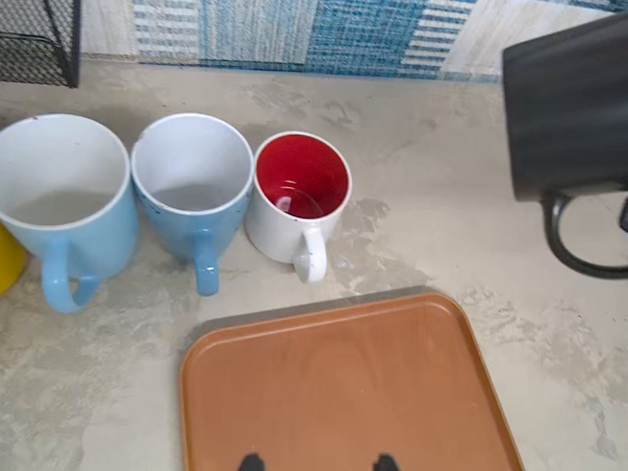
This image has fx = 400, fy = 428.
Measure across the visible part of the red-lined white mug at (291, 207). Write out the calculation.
True span ≈ 11.0 cm
Edges: (274, 260), (315, 136)
Apparent span = √((315 - 274)² + (260 - 136)²) = 131 px
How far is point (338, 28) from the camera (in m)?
0.489
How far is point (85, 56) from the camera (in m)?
0.430
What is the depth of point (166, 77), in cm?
43.4
